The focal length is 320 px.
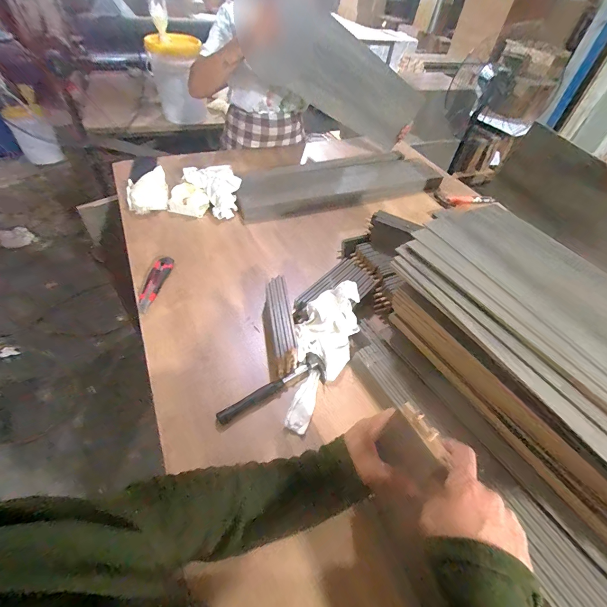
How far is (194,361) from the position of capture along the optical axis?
0.654m

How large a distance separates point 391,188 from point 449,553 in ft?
3.657

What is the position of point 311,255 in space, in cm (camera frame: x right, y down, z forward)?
(2.4, -14.0, 94.0)

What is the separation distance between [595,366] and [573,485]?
0.658 feet

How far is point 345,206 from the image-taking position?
1061 millimetres

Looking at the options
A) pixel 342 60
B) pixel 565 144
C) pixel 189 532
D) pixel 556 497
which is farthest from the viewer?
pixel 342 60

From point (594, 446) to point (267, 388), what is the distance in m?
0.559

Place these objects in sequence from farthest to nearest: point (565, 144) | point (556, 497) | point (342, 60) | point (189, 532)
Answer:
point (342, 60) > point (565, 144) > point (556, 497) > point (189, 532)

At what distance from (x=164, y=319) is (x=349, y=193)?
0.732m

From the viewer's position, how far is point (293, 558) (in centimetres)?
44.7

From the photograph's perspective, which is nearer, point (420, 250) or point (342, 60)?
point (420, 250)

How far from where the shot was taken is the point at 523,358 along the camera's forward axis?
1.989ft

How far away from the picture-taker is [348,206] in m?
1.063

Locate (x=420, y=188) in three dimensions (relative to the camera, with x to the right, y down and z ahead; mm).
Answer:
(436, -429, 1192)

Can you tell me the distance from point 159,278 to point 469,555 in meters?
0.753

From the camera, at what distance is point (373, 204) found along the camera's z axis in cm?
108.6

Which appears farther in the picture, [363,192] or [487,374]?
[363,192]

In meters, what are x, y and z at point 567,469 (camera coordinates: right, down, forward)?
(0.448, 0.282, 0.541)

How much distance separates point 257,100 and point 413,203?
66.1 centimetres

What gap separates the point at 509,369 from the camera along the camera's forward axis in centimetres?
61.7

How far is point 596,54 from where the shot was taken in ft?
5.691

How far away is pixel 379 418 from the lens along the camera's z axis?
0.388m

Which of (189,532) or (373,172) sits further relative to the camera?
(373,172)
